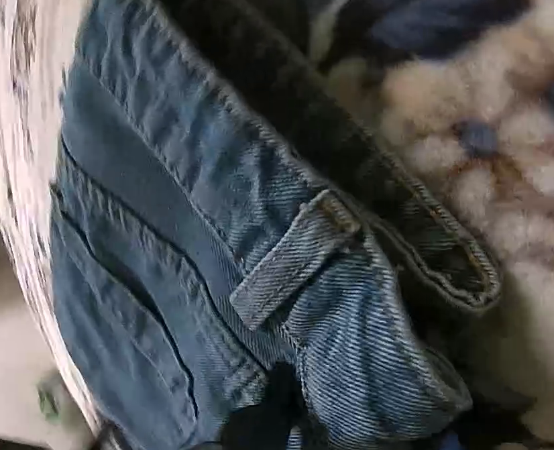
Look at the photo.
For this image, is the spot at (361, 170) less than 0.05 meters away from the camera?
no

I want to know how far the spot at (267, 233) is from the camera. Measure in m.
0.110

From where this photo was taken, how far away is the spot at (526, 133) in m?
0.080

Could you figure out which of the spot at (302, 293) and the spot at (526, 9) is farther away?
spot at (302, 293)

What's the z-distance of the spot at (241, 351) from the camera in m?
0.130

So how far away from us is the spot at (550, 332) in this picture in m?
0.085

